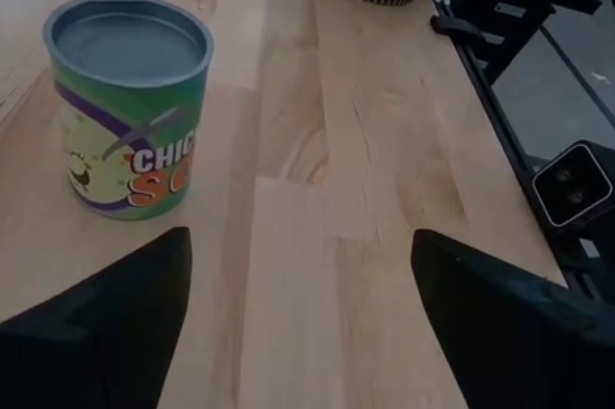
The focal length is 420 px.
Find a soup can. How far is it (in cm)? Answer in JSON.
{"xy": [129, 104], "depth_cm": 15.7}
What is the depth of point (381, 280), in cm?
22.5
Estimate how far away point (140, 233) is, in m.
0.208
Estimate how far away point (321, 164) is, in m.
0.272
